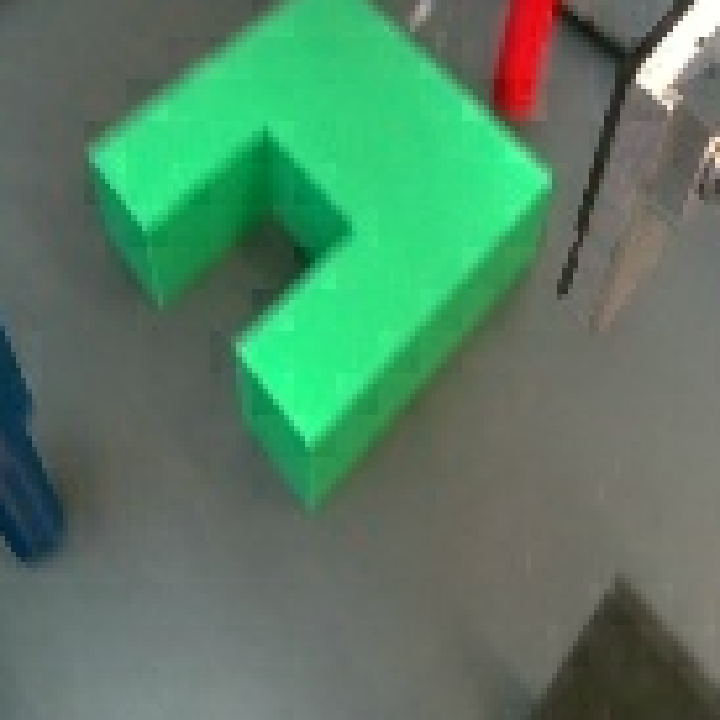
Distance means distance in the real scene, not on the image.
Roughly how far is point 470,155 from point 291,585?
109mm

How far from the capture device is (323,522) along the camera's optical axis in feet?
0.763

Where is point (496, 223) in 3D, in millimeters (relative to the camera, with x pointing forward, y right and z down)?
(240, 40, -30)

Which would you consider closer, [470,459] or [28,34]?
[470,459]

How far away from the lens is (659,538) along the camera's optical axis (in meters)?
0.235

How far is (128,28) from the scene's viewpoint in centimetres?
30.7

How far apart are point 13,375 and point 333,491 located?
92mm

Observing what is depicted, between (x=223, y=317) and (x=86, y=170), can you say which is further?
(x=86, y=170)

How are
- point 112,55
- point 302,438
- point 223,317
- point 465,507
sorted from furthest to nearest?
point 112,55, point 223,317, point 465,507, point 302,438

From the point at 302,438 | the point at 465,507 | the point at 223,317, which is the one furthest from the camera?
the point at 223,317

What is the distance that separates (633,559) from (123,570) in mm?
139

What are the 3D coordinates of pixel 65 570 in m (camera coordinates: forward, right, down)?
(0.224, -0.078, 0.042)

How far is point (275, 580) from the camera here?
0.740 feet

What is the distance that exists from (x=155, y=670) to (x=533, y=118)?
0.190 metres

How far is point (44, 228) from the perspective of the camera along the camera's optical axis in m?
0.268

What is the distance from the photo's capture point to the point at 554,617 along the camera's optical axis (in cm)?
22.5

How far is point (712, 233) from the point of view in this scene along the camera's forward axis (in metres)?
0.280

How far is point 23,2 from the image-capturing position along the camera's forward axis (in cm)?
31.1

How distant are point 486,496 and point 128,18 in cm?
19.3

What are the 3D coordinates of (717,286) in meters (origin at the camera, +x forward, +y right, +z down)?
(0.271, 0.118, -0.019)

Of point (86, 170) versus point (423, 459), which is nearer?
point (423, 459)

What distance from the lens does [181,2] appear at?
1.032 ft
